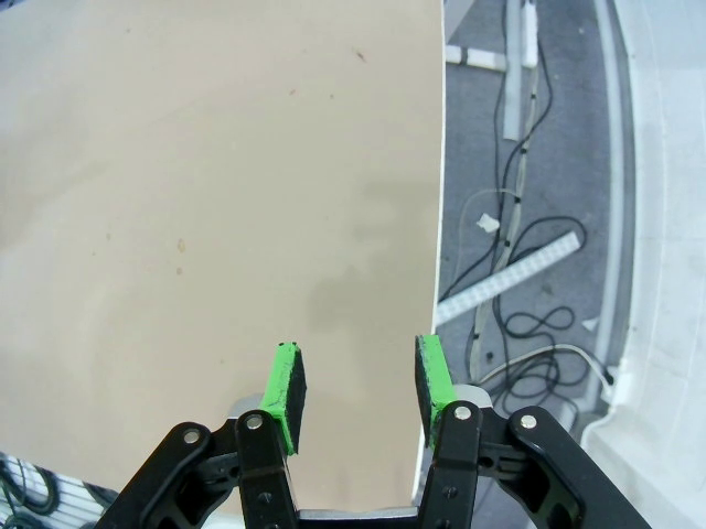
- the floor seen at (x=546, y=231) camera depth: 125.5 cm
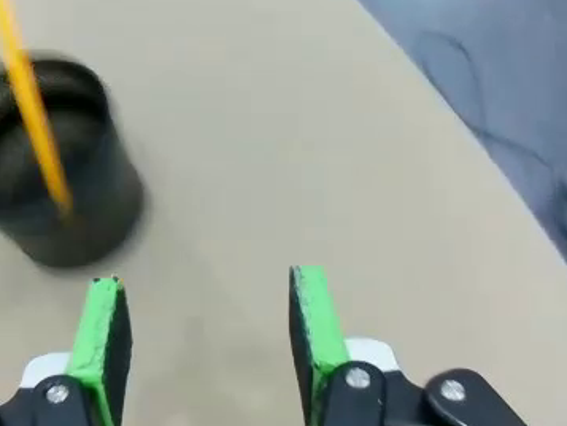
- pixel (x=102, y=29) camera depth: 35.6 cm
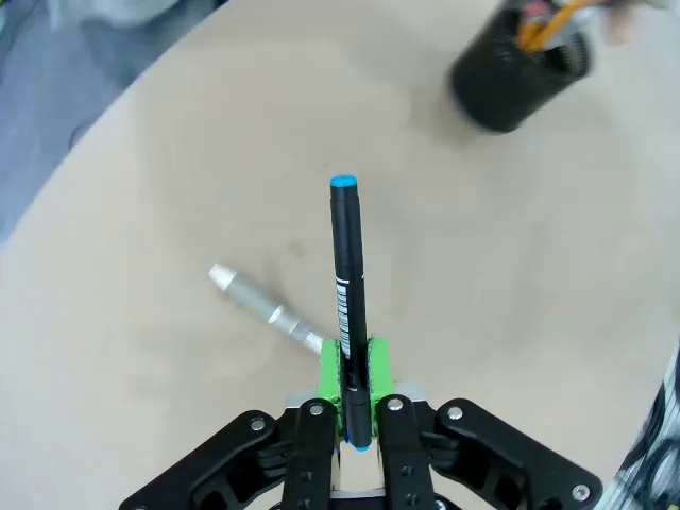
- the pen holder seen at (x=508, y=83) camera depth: 24.1 cm
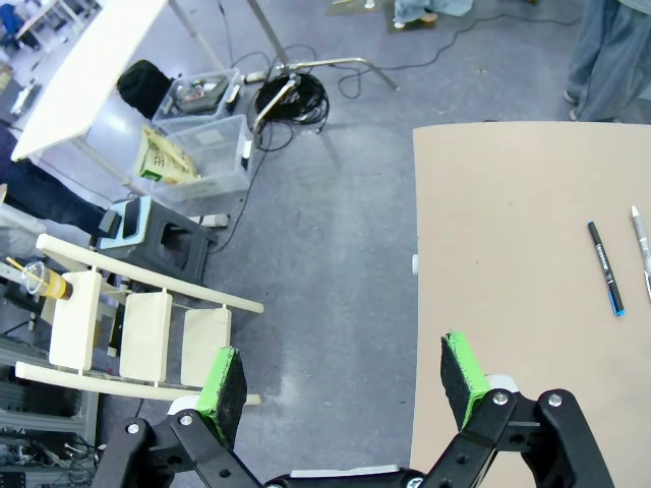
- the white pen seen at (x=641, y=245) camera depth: 36.9 cm
